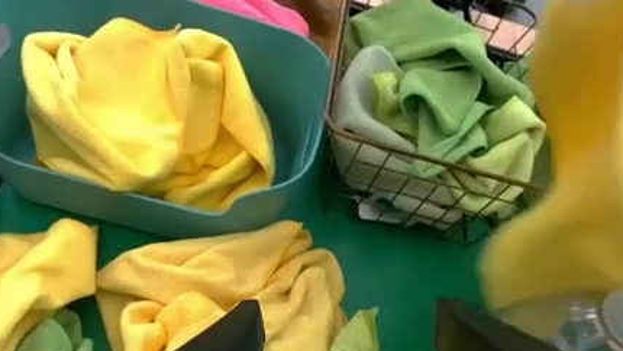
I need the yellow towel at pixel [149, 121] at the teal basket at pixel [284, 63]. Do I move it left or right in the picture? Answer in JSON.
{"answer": "right"}
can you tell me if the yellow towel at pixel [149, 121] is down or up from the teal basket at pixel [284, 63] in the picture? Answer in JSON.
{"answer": "down"}
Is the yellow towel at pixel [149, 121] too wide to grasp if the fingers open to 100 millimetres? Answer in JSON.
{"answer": true}
